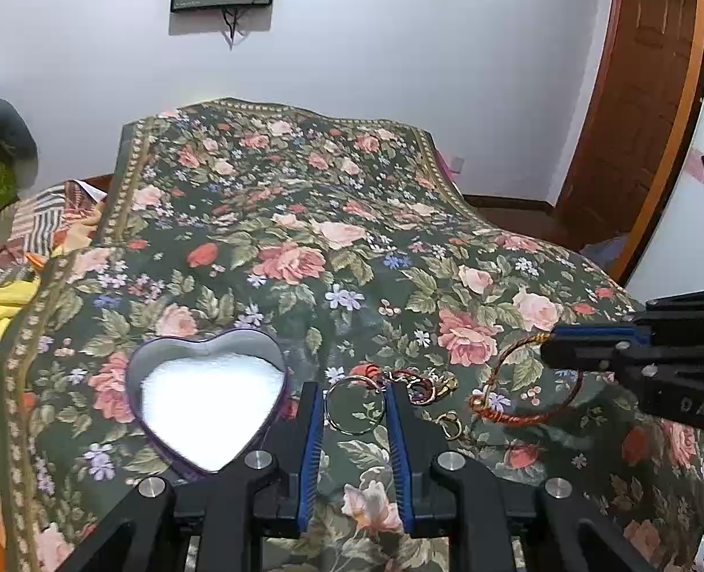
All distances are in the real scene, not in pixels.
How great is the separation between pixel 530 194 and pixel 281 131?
1942mm

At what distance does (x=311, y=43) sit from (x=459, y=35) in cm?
70.7

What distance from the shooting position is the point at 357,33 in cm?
124.0

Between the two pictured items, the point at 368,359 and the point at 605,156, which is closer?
the point at 368,359

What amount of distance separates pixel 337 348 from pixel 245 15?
145.5cm

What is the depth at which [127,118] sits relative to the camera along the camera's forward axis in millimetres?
1162

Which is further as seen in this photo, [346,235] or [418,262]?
[346,235]

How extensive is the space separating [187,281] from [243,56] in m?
1.344

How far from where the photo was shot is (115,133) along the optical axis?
1178 mm

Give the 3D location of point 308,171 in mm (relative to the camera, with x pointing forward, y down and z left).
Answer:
(663, -223, 85)

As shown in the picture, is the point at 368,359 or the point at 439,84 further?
the point at 439,84

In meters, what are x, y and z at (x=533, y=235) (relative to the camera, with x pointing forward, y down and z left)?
(1.907, -0.316, -1.080)

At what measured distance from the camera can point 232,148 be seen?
66.5cm

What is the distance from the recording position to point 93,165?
1.213 metres

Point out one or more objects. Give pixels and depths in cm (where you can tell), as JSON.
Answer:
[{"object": "dark floral bedspread", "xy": [298, 256], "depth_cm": 30.2}, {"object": "small gold ring", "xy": [451, 424]}, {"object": "heart-shaped tin", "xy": [209, 400], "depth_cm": 18.5}, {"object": "silver ring", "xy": [354, 407]}]

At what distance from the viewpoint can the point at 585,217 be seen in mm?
1823

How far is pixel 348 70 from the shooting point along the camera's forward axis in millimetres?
1352

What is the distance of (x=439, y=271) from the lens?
311mm
